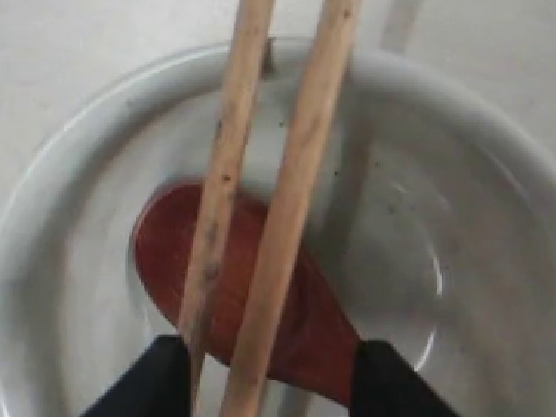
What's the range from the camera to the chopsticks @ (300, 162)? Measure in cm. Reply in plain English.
Relative to the camera, the chopsticks @ (300, 162) sits at a depth of 12.9 centimeters.
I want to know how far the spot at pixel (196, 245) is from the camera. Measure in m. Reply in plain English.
The estimated depth of the spot at pixel (196, 245) from the camera is 0.134 meters.
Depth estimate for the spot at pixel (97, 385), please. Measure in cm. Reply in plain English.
The z-distance from the camera to the spot at pixel (97, 385) is 17.6 centimeters.
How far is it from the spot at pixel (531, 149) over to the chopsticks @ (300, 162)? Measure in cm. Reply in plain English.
The spot at pixel (531, 149) and the chopsticks @ (300, 162) sit about 4.0 centimeters from each other.
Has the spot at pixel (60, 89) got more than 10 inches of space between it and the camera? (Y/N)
N
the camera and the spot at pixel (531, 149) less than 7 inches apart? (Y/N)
Y
